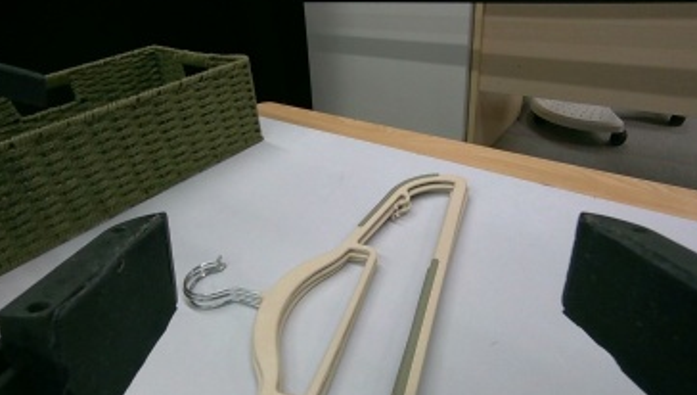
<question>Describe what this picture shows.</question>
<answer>A few stacked beige hangers with metal hooks lie on a white surface between two dark gripper fingers, with a green woven container at the left.</answer>
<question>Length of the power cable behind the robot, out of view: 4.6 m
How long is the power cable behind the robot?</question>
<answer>4.6 m</answer>
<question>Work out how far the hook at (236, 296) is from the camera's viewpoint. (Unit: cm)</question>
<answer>34.4 centimetres.</answer>
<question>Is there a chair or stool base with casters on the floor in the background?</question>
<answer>Yes, at the upper right.</answer>
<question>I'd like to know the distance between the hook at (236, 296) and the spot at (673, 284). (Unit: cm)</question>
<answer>31.7 centimetres.</answer>
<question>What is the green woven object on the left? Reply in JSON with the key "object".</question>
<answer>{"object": "basket"}</answer>
